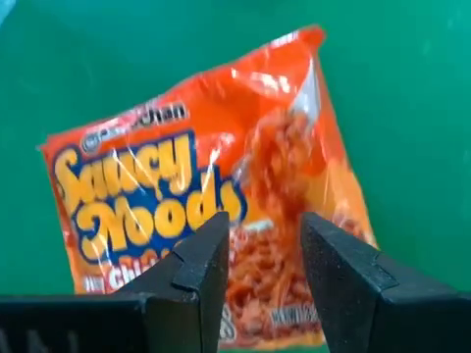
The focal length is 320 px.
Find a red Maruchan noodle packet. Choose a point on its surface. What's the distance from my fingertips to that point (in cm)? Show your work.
Where the fingertips would meet: pixel (272, 230), depth ≈ 10.9 cm
Red Maruchan noodle packet: pixel (229, 146), depth ≈ 12.3 cm
Ahead = object depth - fingertip depth = 12.3 - 10.9 = 1.4 cm
Right of the fingertips ≈ -1.5 cm
Down from the fingertips ≈ -3.0 cm
Straight-line distance = sqrt(ahead^2 + right^2 + down^2) = sqrt(1.4^2 + (-1.5)^2 + (-3.0)^2) = 3.6 cm
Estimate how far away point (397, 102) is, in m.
0.143
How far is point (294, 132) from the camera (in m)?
0.118
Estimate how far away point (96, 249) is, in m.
0.133
